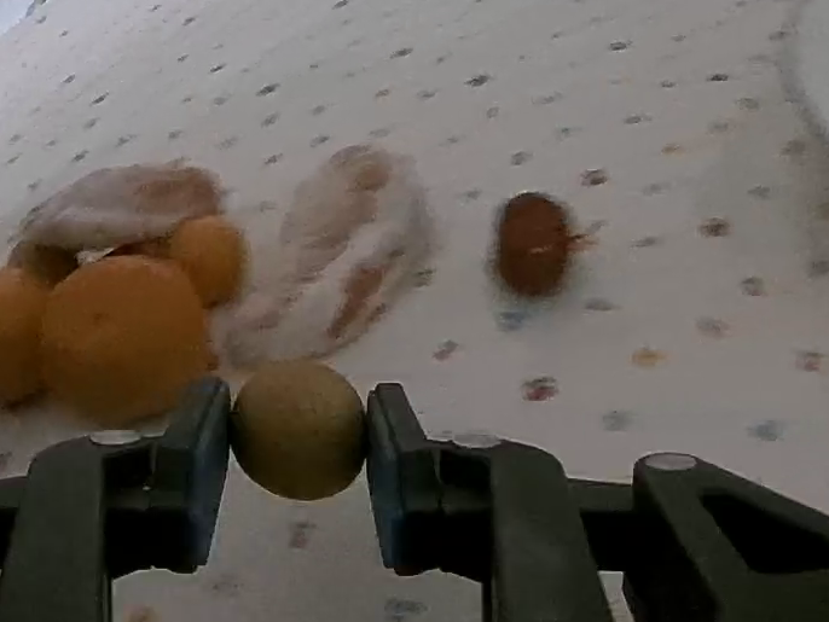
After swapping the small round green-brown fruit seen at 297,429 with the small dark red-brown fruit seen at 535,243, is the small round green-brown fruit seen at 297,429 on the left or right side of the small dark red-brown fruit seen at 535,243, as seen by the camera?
Right.
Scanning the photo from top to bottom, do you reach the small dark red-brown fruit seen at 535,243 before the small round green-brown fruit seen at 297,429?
Yes.
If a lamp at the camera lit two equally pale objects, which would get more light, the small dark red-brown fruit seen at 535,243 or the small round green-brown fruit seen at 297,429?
The small round green-brown fruit.
